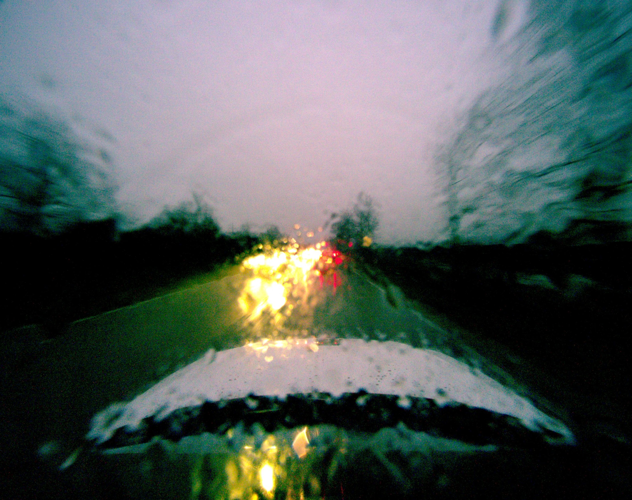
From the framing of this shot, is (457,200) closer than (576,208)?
No

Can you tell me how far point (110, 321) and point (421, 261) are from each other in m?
18.2

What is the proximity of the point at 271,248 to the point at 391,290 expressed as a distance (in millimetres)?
10199

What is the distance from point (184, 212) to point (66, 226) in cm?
928

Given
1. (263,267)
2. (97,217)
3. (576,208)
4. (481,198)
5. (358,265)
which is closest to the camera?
(576,208)

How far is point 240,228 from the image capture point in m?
34.1

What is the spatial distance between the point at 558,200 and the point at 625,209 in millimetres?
1060

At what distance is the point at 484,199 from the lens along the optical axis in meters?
10.7

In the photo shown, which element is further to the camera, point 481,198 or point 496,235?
point 481,198

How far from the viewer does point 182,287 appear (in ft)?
32.7

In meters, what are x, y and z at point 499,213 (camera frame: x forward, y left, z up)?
(10.26, -7.76, 1.50)

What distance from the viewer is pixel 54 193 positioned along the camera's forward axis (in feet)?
32.3

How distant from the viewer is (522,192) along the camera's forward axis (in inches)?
318

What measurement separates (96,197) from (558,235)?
17.9 meters

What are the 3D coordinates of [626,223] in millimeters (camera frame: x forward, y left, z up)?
(5015, -6489, 527)

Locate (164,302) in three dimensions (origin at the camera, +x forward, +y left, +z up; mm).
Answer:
(7246, 4783, -1627)

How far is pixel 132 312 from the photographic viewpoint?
20.2 ft

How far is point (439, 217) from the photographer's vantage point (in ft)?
40.6

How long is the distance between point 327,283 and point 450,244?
9.95 metres

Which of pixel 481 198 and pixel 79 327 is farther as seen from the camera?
pixel 481 198

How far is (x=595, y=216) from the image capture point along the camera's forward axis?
18.0 ft

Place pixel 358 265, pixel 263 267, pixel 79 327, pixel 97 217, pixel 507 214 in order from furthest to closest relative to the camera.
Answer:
pixel 358 265
pixel 263 267
pixel 97 217
pixel 507 214
pixel 79 327

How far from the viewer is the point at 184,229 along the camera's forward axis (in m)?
19.1
